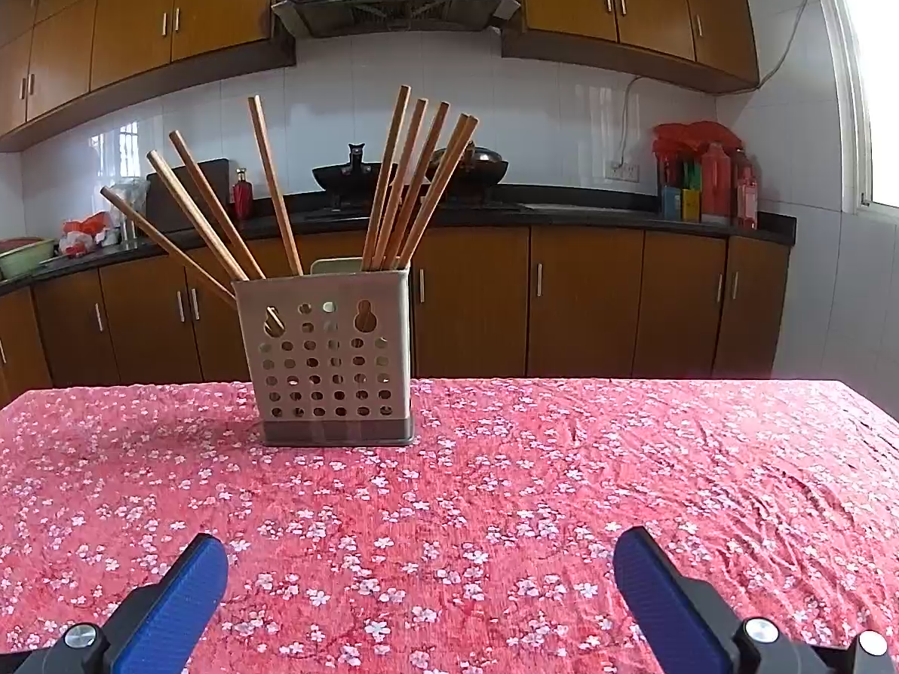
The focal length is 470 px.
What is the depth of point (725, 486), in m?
0.304
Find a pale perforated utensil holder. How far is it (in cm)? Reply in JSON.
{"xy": [332, 383], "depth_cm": 36.0}
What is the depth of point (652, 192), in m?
1.846
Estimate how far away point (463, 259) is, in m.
1.419
